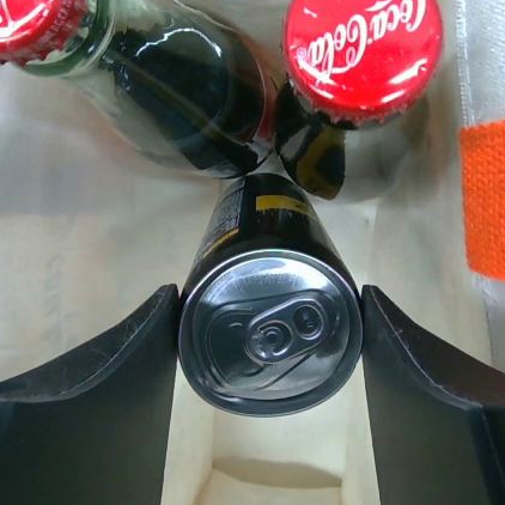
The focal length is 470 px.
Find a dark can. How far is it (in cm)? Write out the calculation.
Location: (271, 323)
Endpoints: (183, 294), (357, 294)
Apparent span = 357 - 183 = 174 px
True span ≈ 4.8 cm
Distance = focal length · true span / apparent span = 470 · 4.8 / 174 = 13.0 cm
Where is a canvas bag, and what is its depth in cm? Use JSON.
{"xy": [44, 230], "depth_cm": 18.1}
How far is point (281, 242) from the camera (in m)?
0.133
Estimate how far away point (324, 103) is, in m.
0.080
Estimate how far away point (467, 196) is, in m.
0.123
